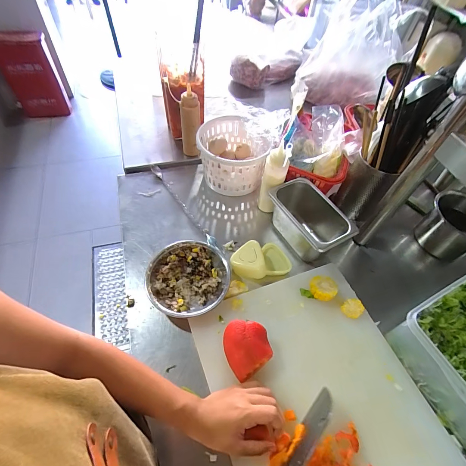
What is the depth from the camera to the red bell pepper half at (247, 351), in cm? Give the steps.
Edge pixels: (241, 319), (241, 383)
Physical size across the line of sight: about 10.1 cm
Size in pixels = 383 - 319 = 64 px
Focal length: about 280 px
Distance from the camera = focal length * physical size / size in pixels = 280 * 10.1 / 64 = 44.2 cm
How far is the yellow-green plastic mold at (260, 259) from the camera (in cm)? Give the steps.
Edge pixels: (231, 256), (292, 266)
Physical size across the line of sight: about 12.4 cm
Size in pixels = sqrt((292 - 231)^2 + (266 - 256)^2) = 62 px
Distance from the camera = focal length * physical size / size in pixels = 280 * 12.4 / 62 = 56.0 cm
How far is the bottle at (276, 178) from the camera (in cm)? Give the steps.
Edge pixels: (283, 138), (264, 212)
Physical size across the line of sight: about 16.1 cm
Size in pixels = sqrt((283 - 264)^2 + (212 - 138)^2) = 76 px
Distance from the camera = focal length * physical size / size in pixels = 280 * 16.1 / 76 = 59.3 cm
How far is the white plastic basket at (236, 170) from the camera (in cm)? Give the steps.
Edge pixels: (234, 115), (234, 196)
Physical size across the line of sight: about 19.6 cm
Size in pixels = 196 - 115 = 81 px
Distance from the camera = focal length * physical size / size in pixels = 280 * 19.6 / 81 = 67.8 cm
